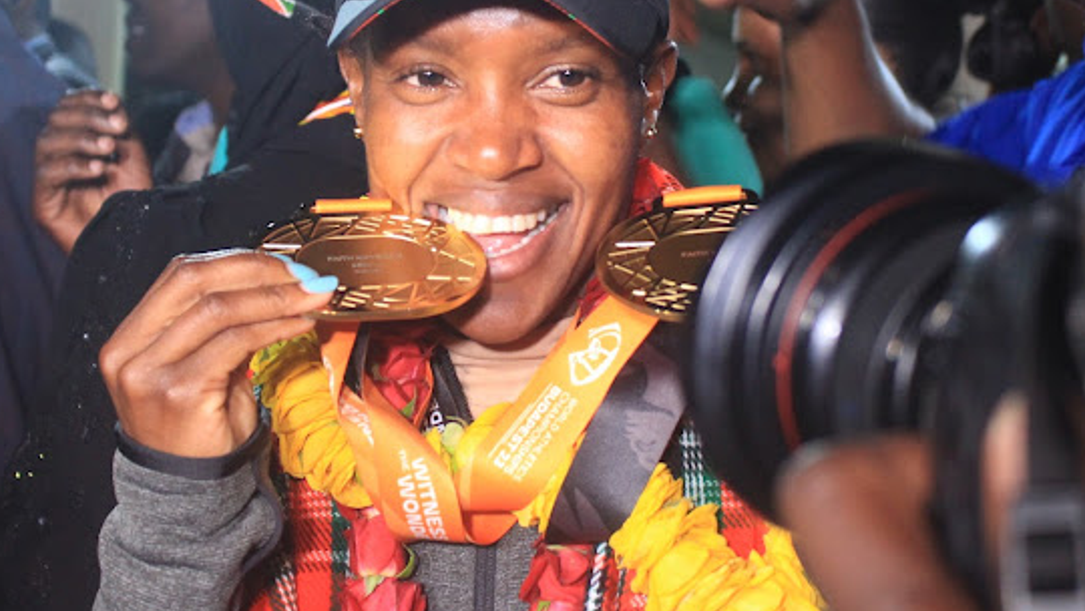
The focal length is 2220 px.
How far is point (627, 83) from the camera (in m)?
1.131
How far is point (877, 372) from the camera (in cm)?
68.1
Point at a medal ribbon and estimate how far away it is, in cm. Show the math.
Position in the image: (499, 453)
Edge pixels: (362, 481), (656, 320)
Size in pixels = √((656 - 362)² + (481 - 320)²) = 335 px
Physical size ≈ 15.6 cm
Distance from the camera = focal length × physical size / size in pixels = 2220 × 15.6 / 335 = 103.4 cm
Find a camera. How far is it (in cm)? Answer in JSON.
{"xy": [911, 350], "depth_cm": 67.4}
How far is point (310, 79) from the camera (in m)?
1.384
